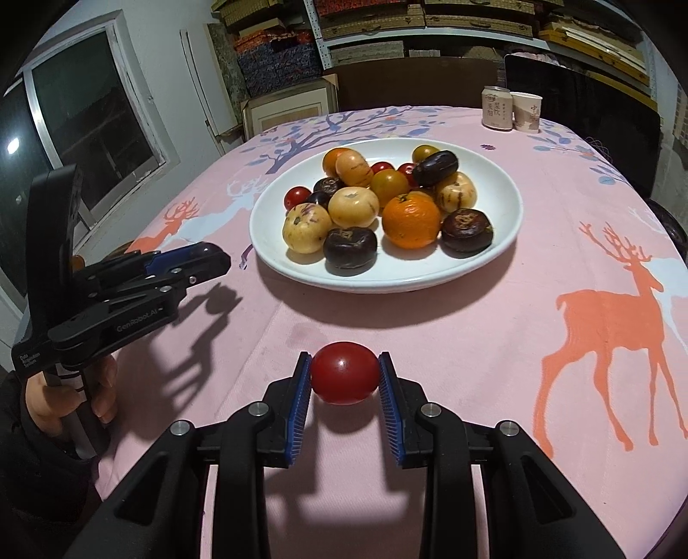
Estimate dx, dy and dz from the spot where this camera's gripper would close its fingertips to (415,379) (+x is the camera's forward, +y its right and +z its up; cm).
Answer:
(1.7, 4.0, -1.4)

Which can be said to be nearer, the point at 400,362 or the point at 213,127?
the point at 400,362

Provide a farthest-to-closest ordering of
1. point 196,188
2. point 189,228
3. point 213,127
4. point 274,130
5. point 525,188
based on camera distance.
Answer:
point 213,127 → point 274,130 → point 196,188 → point 189,228 → point 525,188

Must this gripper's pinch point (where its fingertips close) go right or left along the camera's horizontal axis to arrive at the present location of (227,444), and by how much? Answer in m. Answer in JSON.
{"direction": "left", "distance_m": 0.034}

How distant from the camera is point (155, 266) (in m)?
0.171

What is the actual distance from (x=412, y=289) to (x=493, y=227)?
0.106 metres

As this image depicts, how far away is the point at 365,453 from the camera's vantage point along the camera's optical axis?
12.4 centimetres

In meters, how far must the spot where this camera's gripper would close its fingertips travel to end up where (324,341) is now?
0.050

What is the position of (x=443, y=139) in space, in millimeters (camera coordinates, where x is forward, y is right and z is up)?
(374, 164, 260)

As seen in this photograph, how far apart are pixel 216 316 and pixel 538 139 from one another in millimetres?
595

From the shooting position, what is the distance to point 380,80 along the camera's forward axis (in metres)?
1.024

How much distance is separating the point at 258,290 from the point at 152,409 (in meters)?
0.143

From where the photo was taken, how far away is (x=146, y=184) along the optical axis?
0.991 metres

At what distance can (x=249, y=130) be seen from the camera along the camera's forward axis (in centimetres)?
137.8

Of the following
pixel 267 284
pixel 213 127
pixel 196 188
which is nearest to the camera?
pixel 267 284

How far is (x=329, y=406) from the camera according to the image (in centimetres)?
14.6

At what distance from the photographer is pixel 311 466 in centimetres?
12.3

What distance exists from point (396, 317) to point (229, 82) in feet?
6.164

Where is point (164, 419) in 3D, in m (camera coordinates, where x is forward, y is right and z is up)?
(0.152, -0.141, -0.098)

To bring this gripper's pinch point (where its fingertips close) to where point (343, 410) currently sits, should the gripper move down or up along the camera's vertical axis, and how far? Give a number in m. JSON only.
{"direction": "down", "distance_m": 0.031}

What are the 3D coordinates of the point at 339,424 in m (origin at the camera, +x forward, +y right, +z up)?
(0.138, -0.004, -0.074)

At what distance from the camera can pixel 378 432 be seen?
13.0cm

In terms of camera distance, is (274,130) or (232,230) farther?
(274,130)

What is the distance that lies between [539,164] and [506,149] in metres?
0.067

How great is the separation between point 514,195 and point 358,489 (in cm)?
25.1

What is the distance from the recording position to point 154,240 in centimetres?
33.7

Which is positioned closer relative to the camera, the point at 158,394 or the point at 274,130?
the point at 158,394
